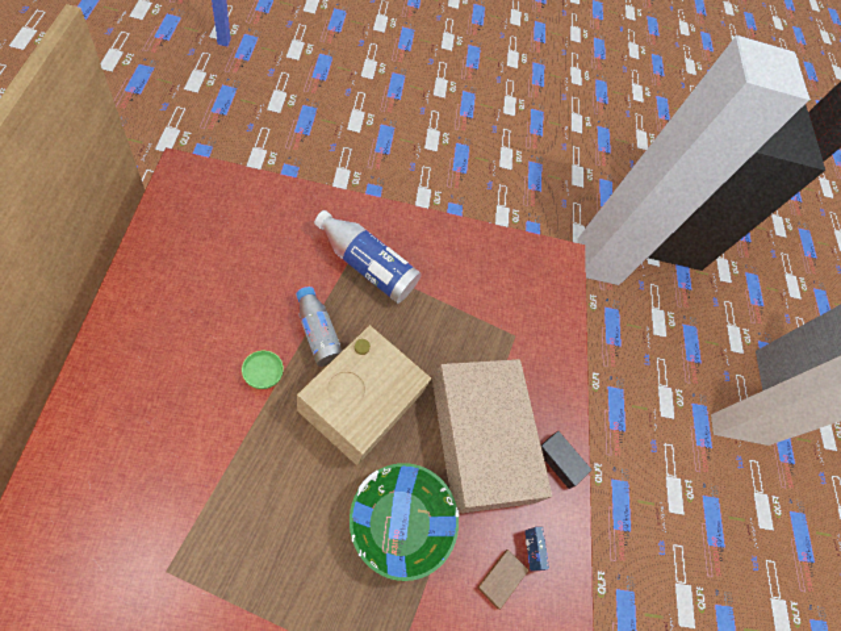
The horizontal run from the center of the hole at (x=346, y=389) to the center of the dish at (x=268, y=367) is 13.2 cm.
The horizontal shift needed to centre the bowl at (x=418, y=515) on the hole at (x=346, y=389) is 19.5 cm.
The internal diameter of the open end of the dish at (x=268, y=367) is 5.8 cm.
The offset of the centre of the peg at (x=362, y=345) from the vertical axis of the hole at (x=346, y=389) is 6.9 cm.
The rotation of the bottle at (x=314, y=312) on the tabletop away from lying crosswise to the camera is 67°.
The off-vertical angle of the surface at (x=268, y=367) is 90°.
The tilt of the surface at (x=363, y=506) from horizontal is 54°.
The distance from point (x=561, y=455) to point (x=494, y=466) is 13.6 cm.
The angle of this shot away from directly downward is 30°.
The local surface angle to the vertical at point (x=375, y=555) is 37°.
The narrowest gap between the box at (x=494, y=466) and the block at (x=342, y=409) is 2.1 cm.
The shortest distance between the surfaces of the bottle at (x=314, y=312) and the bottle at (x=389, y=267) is 7.7 cm.
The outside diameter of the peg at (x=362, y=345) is 2.3 cm.
